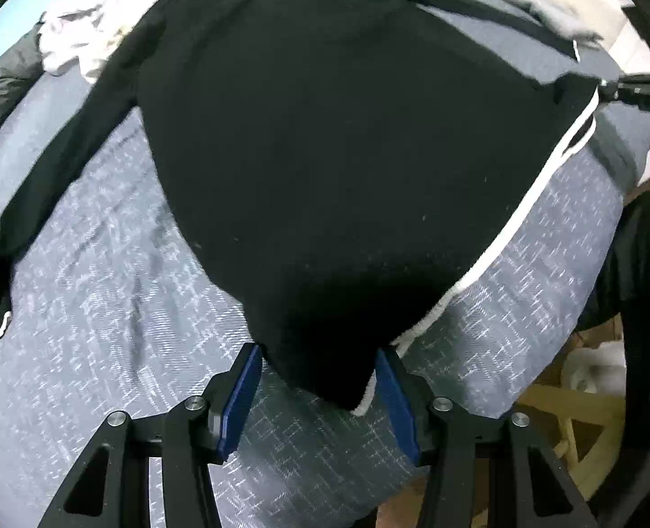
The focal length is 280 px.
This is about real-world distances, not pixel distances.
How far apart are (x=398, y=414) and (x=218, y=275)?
0.132m

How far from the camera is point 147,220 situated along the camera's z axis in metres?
0.180

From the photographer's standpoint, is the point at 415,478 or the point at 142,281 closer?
the point at 415,478

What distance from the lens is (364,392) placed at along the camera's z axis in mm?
135

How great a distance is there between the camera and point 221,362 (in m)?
0.141

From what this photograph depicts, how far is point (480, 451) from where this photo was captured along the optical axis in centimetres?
5.9

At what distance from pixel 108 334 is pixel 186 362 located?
0.252 feet

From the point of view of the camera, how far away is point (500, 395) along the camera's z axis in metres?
0.132

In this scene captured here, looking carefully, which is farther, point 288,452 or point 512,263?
point 512,263

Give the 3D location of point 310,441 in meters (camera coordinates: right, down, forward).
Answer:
(-0.008, 0.095, 0.128)

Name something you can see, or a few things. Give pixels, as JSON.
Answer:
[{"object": "dark hanging cloth", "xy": [646, 293]}]

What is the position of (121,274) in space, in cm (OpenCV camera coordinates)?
(-15.1, 0.6, 16.7)

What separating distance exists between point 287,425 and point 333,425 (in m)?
0.025

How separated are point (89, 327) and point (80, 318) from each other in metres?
0.016

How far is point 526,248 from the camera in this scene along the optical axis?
0.167 metres

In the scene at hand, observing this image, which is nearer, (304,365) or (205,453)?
(205,453)

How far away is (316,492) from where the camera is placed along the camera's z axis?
115mm

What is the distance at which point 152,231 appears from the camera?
176 millimetres
